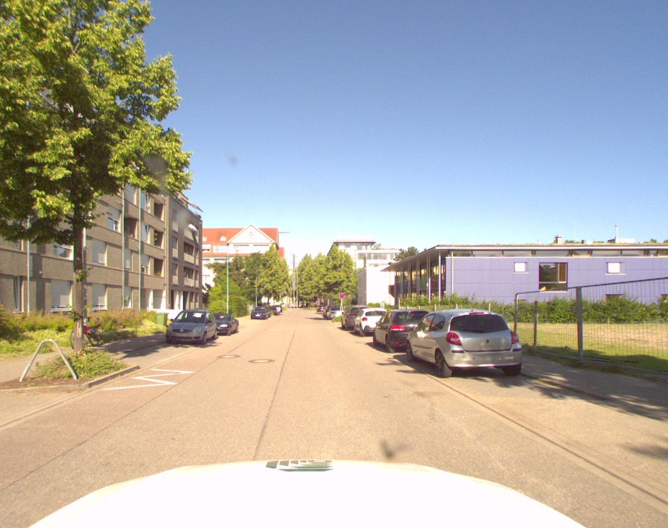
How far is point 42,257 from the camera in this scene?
819 inches

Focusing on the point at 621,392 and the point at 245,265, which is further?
the point at 245,265

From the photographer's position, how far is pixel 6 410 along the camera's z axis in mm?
5571

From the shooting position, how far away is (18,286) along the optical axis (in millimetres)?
19121

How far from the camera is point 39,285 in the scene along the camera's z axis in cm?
2048

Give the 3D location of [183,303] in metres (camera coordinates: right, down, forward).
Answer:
(-17.92, 4.59, 45.78)

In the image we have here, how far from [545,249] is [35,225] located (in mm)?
41822

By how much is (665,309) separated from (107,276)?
40385 mm

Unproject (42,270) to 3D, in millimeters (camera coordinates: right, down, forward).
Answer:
(-16110, 305, 20712)

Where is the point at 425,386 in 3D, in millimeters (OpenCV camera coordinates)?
(1762, 2399, 7970)

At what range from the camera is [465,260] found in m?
40.2

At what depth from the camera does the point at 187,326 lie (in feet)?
54.0

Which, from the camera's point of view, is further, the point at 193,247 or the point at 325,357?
the point at 193,247

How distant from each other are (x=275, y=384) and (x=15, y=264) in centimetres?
1847

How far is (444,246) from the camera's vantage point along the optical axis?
39904 millimetres

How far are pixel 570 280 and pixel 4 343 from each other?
4375 cm

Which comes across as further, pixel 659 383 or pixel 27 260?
pixel 27 260

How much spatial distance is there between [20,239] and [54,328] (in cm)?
1060

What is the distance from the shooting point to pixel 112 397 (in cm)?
669

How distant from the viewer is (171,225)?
41.9m

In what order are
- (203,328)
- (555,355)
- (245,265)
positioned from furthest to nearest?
(245,265) → (203,328) → (555,355)

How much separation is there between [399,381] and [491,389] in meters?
1.74

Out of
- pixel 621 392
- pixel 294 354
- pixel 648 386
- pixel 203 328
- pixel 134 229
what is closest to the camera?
pixel 621 392
